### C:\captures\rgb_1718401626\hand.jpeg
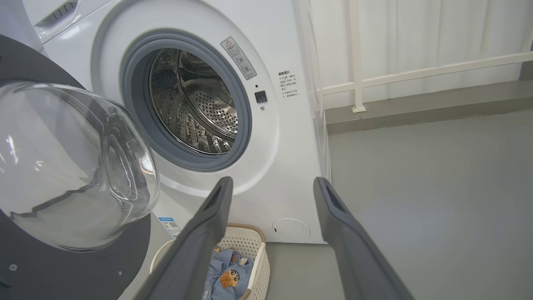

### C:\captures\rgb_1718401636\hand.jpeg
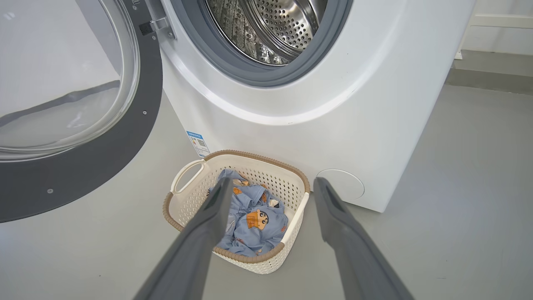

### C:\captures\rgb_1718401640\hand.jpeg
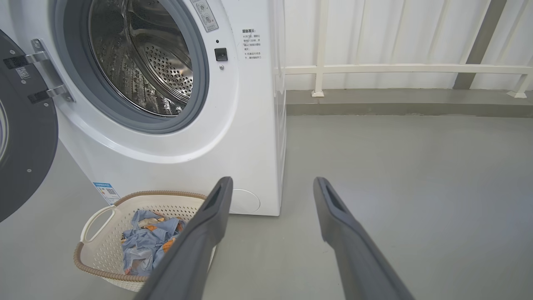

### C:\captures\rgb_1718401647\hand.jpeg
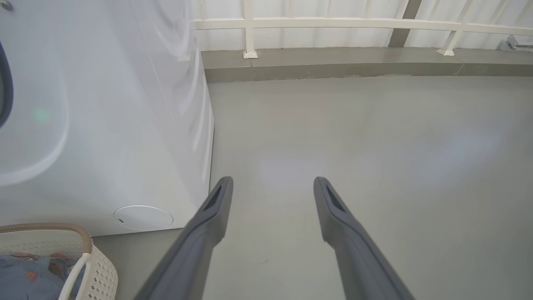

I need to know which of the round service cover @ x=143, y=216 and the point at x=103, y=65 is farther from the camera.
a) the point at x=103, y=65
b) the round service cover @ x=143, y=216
b
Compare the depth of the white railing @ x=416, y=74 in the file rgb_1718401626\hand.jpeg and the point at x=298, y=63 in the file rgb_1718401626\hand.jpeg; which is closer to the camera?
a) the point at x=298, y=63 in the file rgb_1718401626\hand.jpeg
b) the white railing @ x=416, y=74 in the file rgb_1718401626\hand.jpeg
a
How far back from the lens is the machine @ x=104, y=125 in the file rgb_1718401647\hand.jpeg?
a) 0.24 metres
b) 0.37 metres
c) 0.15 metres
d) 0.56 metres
a
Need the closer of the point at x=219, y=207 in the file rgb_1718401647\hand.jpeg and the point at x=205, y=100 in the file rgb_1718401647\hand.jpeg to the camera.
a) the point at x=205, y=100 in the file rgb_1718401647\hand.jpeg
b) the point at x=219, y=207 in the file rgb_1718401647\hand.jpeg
b
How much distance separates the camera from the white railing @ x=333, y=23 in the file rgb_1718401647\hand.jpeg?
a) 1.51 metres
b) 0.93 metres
b
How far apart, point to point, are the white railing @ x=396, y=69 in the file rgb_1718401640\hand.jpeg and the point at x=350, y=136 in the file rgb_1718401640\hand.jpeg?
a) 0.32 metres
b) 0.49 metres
b
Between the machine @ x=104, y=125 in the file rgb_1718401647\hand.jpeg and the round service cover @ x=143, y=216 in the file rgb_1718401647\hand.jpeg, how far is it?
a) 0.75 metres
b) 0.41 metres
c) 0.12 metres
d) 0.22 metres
d
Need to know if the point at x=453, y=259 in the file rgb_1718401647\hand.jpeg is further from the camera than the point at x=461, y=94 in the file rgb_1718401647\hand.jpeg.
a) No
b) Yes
a
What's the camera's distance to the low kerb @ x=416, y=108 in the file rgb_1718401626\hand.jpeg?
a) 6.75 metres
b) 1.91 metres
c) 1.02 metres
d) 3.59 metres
c
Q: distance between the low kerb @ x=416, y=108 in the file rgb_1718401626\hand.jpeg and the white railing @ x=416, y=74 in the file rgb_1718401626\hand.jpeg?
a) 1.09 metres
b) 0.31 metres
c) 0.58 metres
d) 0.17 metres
d
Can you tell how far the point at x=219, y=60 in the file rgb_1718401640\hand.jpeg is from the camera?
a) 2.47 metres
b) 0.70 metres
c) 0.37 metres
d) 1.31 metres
c
